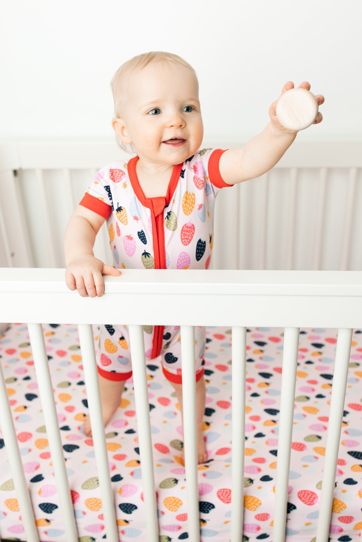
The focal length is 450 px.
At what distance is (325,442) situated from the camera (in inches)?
30.5

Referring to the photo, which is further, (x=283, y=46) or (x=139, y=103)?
(x=283, y=46)

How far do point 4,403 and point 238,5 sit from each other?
40.5 inches

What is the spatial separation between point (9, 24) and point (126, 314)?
1015 mm

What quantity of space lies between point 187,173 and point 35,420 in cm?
53

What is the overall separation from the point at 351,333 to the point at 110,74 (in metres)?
0.97

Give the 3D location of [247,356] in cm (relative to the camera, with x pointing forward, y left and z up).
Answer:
(103, -15, -20)

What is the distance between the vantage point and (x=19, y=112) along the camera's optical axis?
1257 mm

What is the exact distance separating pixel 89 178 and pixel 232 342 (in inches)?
34.3

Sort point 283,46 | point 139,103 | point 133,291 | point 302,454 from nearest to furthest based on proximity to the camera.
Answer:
point 133,291
point 139,103
point 302,454
point 283,46

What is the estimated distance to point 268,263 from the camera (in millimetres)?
1333

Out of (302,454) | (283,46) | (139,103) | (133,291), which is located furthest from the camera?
(283,46)

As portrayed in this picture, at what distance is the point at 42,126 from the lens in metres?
1.26

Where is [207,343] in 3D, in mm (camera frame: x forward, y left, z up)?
(1089, -63, -176)

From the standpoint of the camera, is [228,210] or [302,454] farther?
[228,210]

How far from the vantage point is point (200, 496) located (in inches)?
26.6

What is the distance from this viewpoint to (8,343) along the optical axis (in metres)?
1.08

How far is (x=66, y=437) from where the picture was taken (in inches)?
31.6

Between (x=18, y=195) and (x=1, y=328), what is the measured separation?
0.36 m

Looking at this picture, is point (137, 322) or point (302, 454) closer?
point (137, 322)

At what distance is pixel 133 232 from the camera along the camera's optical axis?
71 centimetres

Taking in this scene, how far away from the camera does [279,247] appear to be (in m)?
1.31

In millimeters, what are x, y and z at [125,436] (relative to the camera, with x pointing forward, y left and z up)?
(802, 99, -293)
